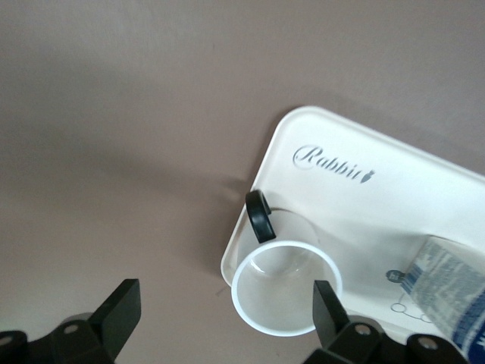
Prompt: If the gripper needs to reach the cup, does it go left or right from the camera's viewpoint?
Response: right

Prompt: Is the gripper's right side, from the camera's view, the side facing the cup?
Response: yes

Prompt: A caption banner slides in from one edge of the photo. From which edge, bottom or top, must it come to cover the cup before the black handle?
Response: bottom

